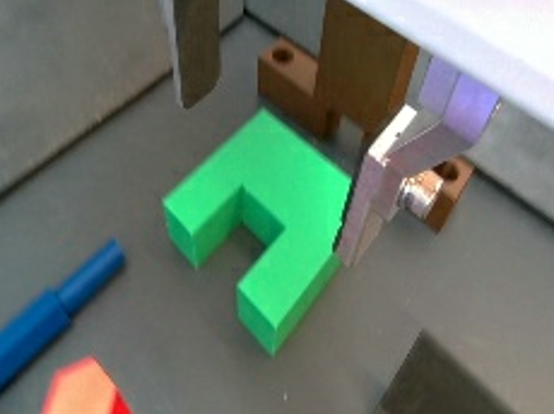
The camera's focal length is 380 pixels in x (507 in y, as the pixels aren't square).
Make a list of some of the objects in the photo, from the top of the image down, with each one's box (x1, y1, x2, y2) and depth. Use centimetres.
brown wooden block: [258, 39, 340, 137], 31.5 cm
purple object: [419, 58, 499, 147], 9.1 cm
green U-shaped block: [164, 111, 349, 356], 26.0 cm
brown wooden block: [424, 156, 475, 233], 26.6 cm

